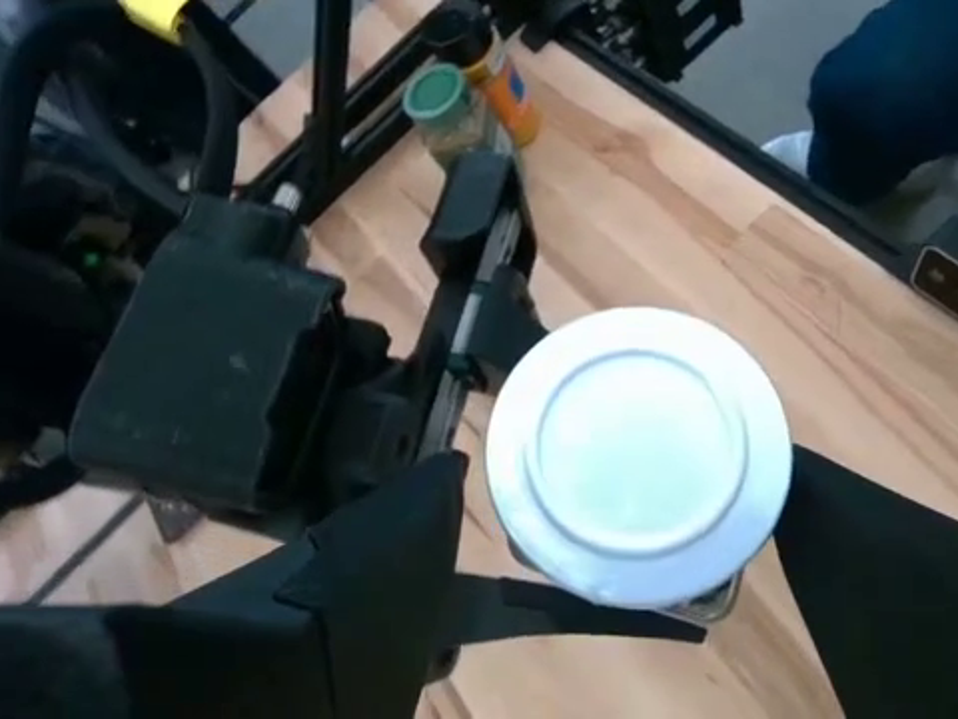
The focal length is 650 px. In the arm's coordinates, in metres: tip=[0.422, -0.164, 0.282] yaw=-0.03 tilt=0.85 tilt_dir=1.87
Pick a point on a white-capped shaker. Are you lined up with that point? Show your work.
White-capped shaker: at (639, 458)
Where the gripper would land if lowered vertically: (624, 479)
Offset right in the image ~ 0.008 m
Offset up in the image ~ -0.002 m
Image right, in the arm's axes = (cos(yaw), sin(yaw)) = (cos(-0.03), sin(-0.03)) = (1.000, -0.030)
Image up, in the arm's axes = (-sin(yaw), cos(yaw)) = (0.030, 1.000)
Move = offset right * image right + offset up * image up = 0.008 * (1.000, -0.030) + (-0.002) * (0.030, 1.000) = (0.008, -0.002) m
Target = tip + move = (0.422, -0.164) + (0.008, -0.002) = (0.430, -0.166) m
Length of the move = sqrt(0.008**2 + (-0.002)**2) = 0.008 m
Lined up (within 0.02 m)? 0.008 < 0.02, so yes
